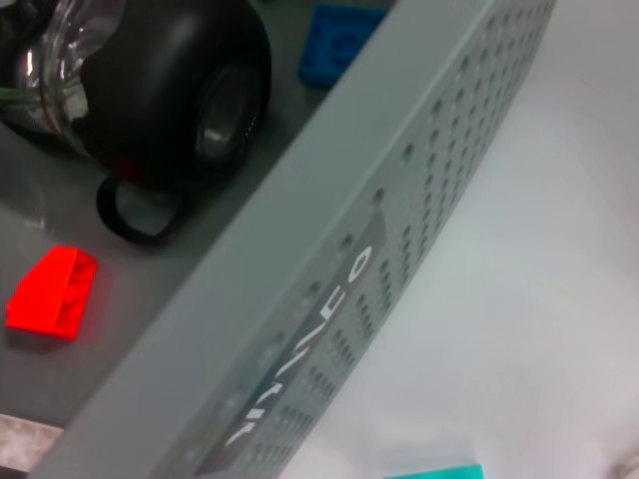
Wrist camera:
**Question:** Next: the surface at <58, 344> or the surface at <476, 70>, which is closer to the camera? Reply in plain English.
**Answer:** Pretty sure it's the surface at <476, 70>.

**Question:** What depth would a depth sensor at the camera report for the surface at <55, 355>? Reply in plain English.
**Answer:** It's about 9.1 in away.

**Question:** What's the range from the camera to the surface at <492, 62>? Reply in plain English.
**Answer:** I'd say 5.4 in.

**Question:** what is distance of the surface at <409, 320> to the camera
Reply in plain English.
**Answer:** The camera is 8.6 in from the surface at <409, 320>.

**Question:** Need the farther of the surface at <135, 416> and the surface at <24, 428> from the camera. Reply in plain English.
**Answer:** It would be the surface at <24, 428>.

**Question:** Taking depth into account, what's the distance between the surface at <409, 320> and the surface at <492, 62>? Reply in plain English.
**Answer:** 4.2 in or so.

